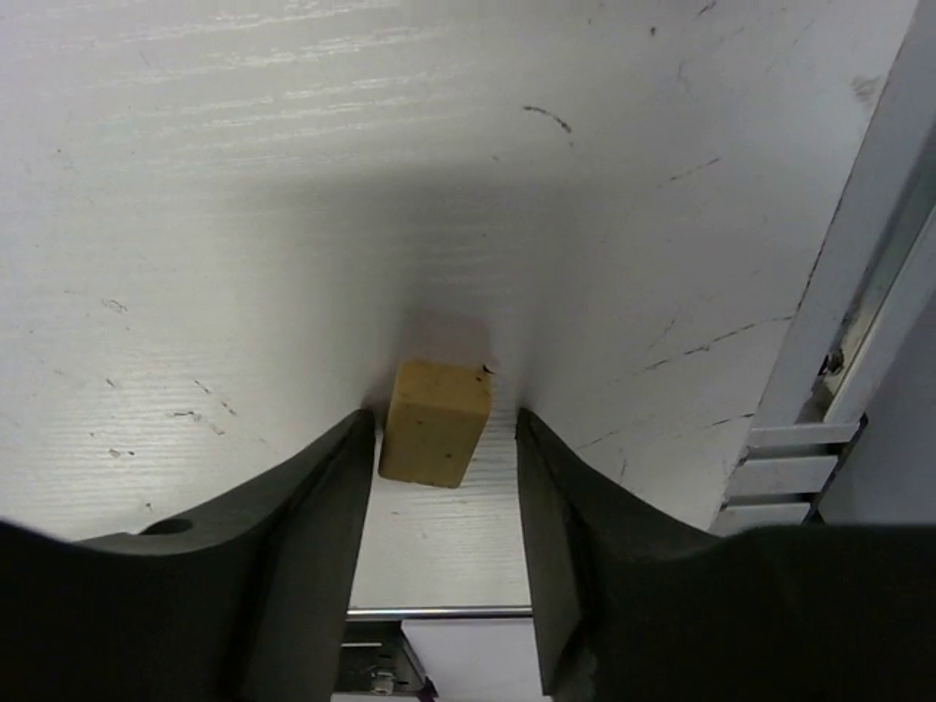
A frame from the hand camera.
### Could you estimate how far the tan eraser block at (x=440, y=402) is from the camera?
(a) 5.1 inches (b) 10.8 inches (c) 49.7 inches (d) 23.2 inches
a

### Tell me the width of the tan eraser block at (x=440, y=402) in the real world.
(a) 0.8 inches (b) 1.4 inches
a

